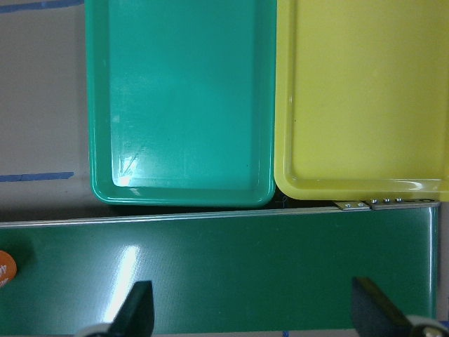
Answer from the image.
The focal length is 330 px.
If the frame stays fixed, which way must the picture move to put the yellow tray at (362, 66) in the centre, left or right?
left
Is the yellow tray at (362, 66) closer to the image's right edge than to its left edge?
yes
